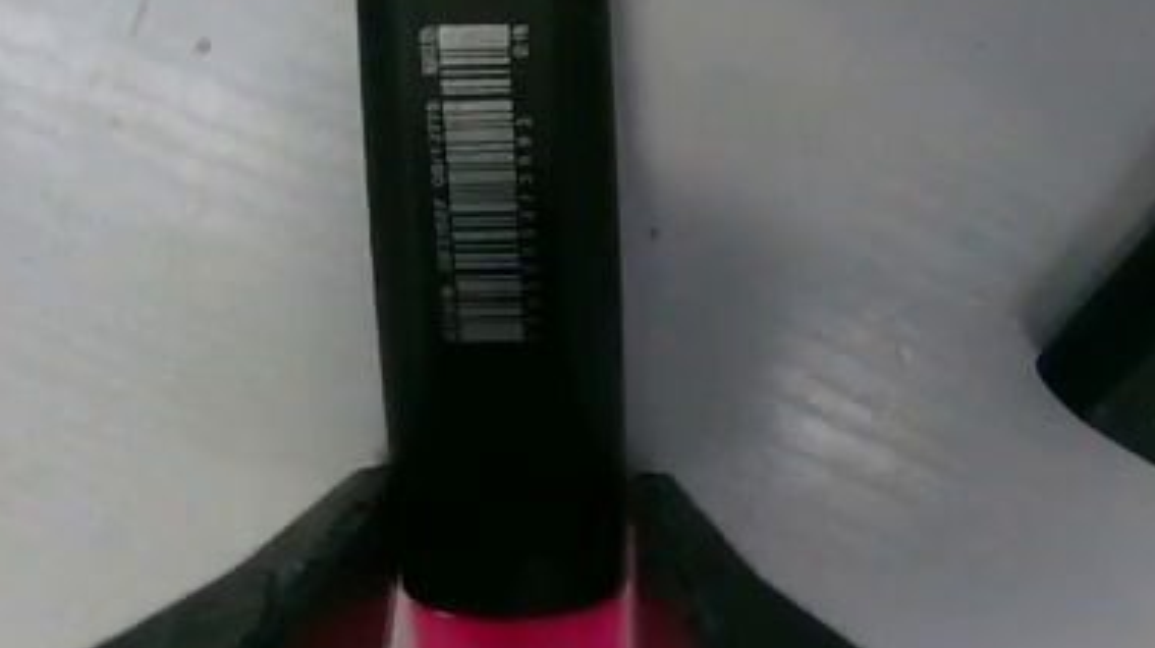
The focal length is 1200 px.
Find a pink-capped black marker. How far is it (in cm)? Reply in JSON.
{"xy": [484, 35], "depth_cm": 11.1}
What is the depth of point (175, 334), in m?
0.141
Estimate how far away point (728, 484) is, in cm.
14.7
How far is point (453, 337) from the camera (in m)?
0.123
